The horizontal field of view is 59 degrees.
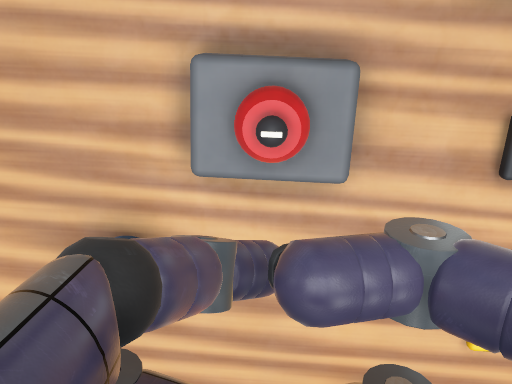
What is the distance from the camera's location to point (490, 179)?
0.488 metres

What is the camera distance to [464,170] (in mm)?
486

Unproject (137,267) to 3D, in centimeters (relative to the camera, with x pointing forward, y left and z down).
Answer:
(8.6, 2.3, 1.4)

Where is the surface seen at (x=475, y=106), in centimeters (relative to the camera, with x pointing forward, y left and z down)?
(46.4, -22.7, -8.8)

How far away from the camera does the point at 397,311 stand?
0.314 ft

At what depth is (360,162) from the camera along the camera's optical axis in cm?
48.7

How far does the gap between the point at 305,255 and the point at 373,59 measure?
1.326ft

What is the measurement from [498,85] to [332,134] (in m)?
0.184

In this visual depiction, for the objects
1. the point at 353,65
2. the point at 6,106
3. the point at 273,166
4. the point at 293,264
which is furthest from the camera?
the point at 6,106

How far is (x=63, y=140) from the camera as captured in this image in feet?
1.617

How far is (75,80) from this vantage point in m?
0.472

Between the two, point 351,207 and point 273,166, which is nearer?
point 273,166

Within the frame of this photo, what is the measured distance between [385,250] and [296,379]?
0.539 m

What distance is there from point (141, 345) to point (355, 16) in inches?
18.23

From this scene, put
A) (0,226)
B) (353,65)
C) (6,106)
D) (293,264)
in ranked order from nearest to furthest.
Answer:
(293,264) < (353,65) < (6,106) < (0,226)

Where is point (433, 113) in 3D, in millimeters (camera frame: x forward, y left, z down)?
(468, -185, -82)

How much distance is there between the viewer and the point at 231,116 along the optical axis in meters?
0.427

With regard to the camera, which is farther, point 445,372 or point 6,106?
point 445,372

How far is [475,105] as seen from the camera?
463 millimetres

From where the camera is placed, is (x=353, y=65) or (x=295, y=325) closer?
(x=353, y=65)

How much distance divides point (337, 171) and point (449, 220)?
0.161 meters

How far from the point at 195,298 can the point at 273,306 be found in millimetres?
458

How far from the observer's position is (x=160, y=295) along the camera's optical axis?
9.1cm
